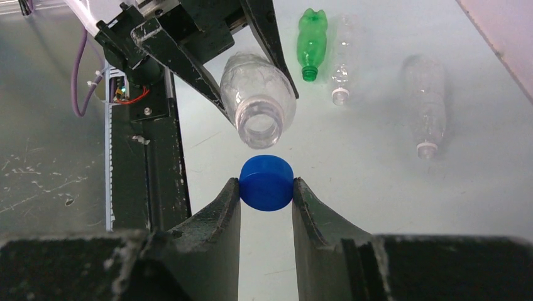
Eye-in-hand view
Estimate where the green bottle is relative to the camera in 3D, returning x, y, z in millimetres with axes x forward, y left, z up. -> [554, -93, 267]
